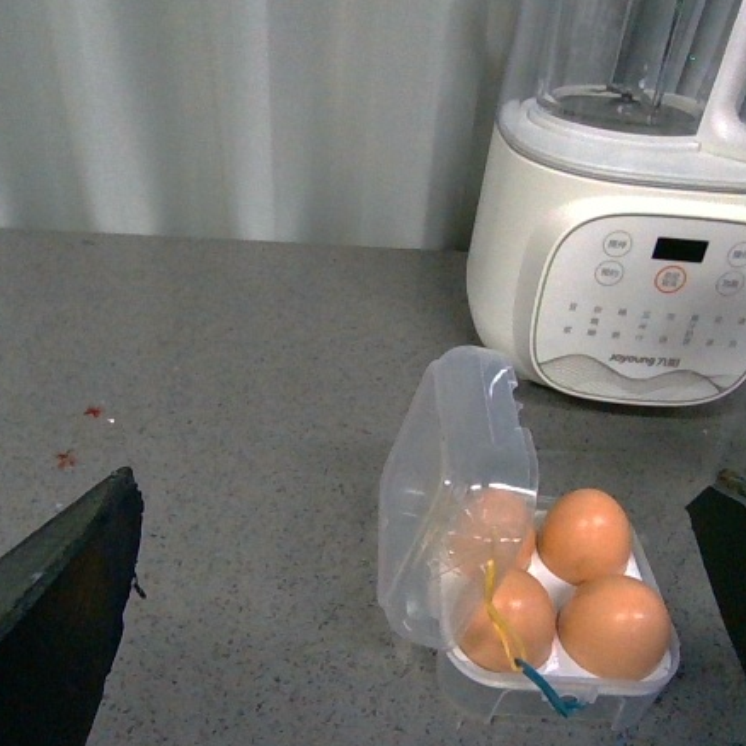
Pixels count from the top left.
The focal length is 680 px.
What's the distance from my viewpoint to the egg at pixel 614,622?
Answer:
About 27.3 cm.
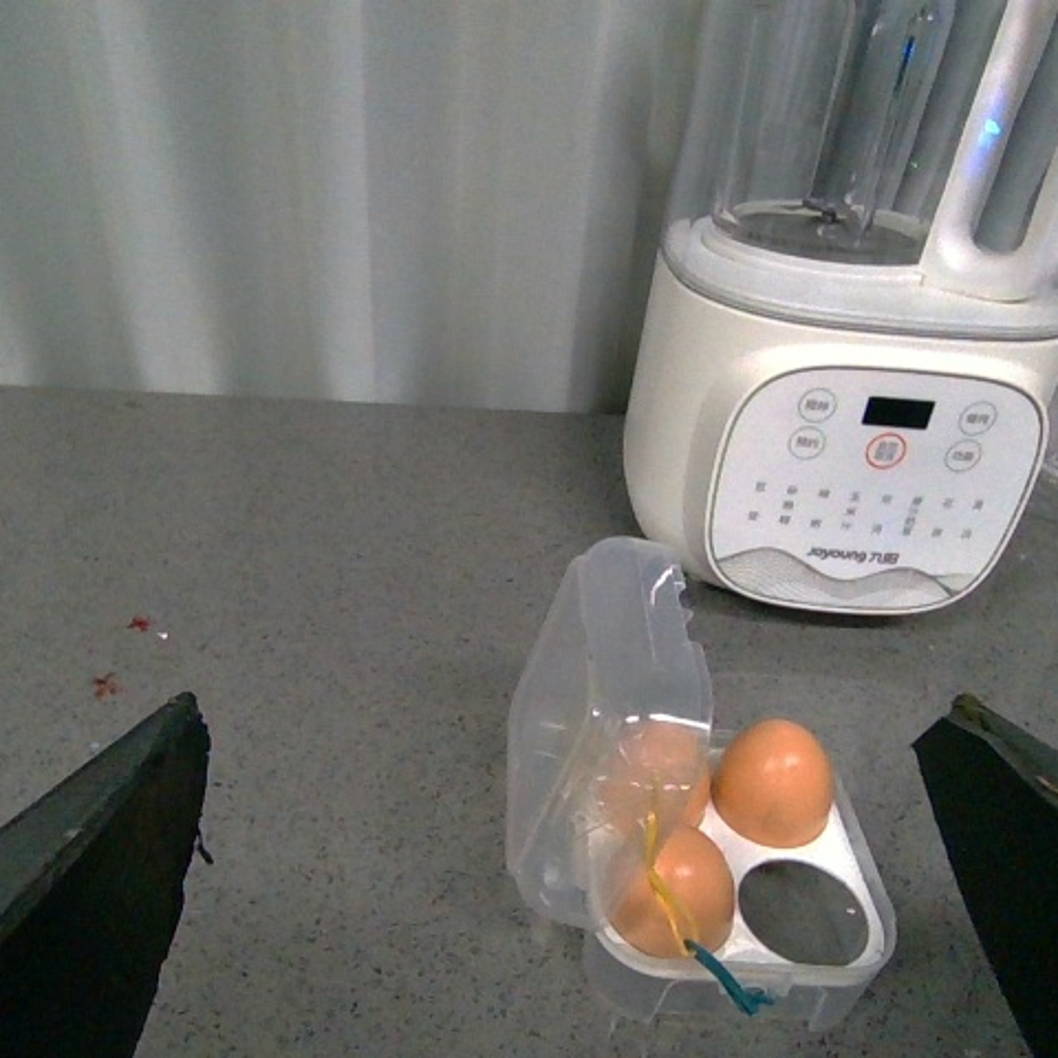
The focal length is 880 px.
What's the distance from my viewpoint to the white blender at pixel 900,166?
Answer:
About 46.1 cm.
